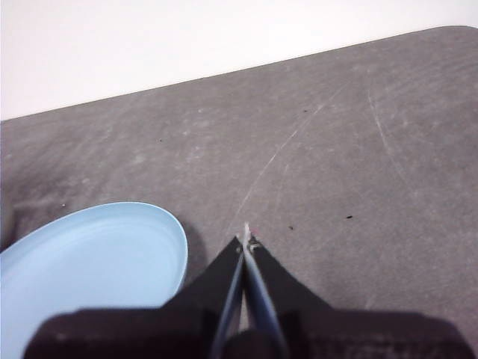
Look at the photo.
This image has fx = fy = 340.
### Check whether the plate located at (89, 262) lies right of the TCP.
No.

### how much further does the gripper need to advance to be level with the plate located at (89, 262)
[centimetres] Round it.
Roughly 15 cm.

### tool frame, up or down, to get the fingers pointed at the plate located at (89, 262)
Down.

